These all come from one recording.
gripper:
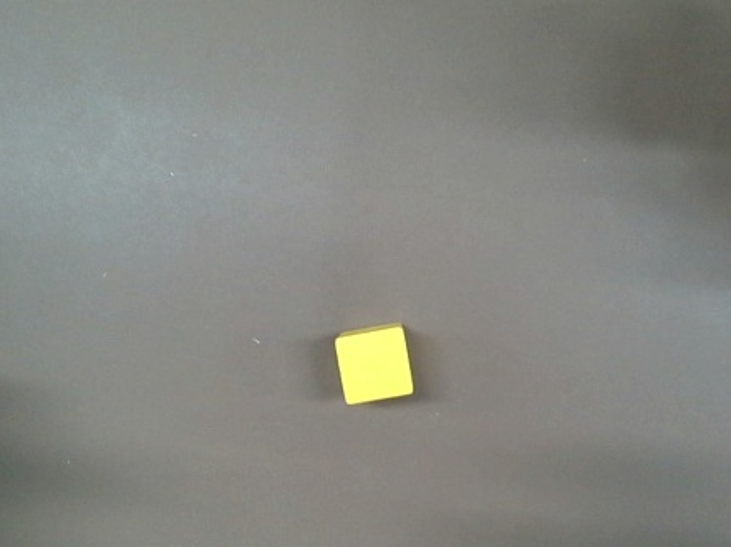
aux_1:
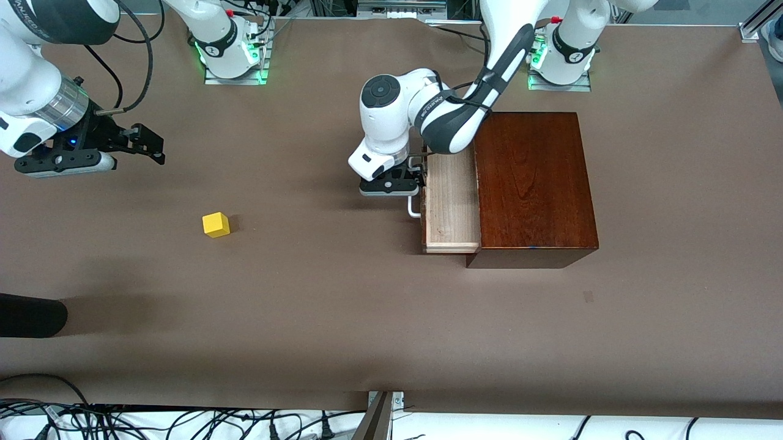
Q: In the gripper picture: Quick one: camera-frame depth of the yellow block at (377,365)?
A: ~46.0 cm
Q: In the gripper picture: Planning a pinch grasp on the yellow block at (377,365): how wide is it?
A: ~5.2 cm
